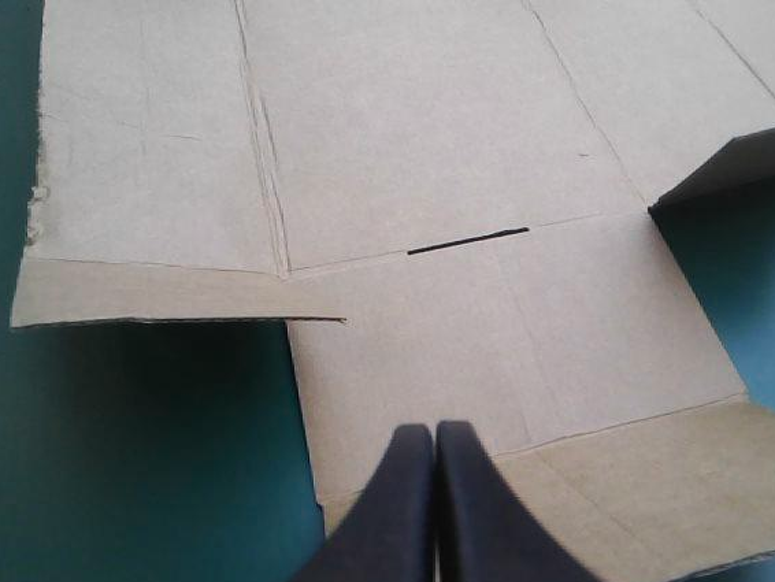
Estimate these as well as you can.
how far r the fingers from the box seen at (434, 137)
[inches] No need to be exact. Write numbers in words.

Ten inches.

